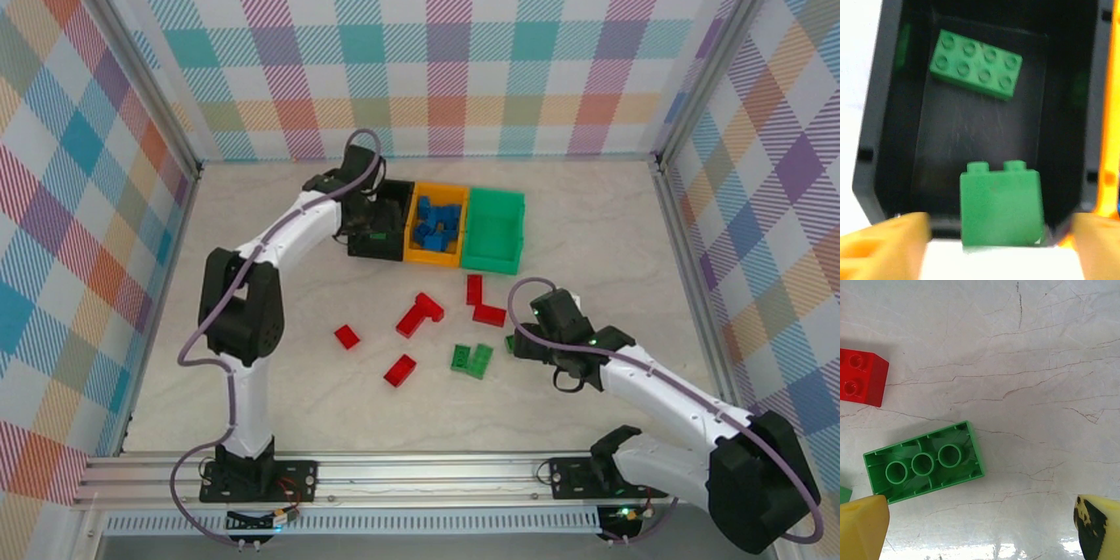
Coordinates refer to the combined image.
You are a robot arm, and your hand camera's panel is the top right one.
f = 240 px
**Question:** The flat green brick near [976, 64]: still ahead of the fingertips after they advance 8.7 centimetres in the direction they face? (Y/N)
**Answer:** Y.

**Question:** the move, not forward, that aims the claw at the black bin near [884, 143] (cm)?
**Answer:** left 5.7 / up 2.0

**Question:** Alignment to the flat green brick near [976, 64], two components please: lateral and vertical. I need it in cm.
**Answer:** left 1.8 / up 4.5

